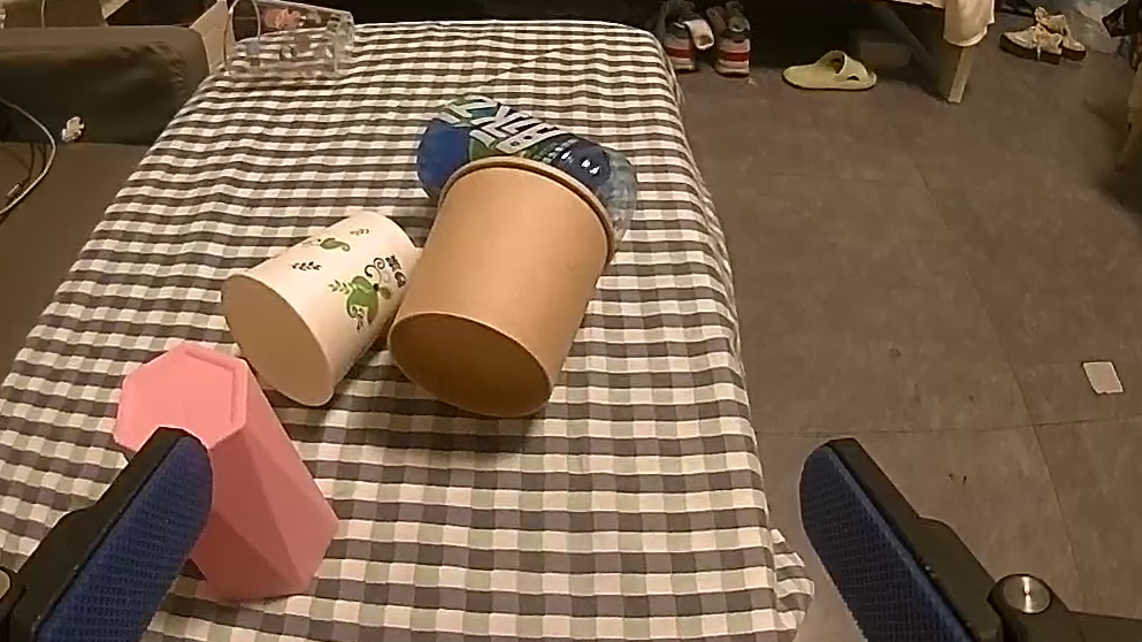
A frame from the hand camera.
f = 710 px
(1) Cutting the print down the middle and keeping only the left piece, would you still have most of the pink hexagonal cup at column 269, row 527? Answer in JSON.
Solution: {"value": "yes"}
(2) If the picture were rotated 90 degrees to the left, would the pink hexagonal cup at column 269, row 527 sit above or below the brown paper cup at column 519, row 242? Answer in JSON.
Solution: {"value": "below"}
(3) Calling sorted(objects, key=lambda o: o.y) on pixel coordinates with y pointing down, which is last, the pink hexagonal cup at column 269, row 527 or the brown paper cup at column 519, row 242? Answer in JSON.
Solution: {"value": "the pink hexagonal cup"}
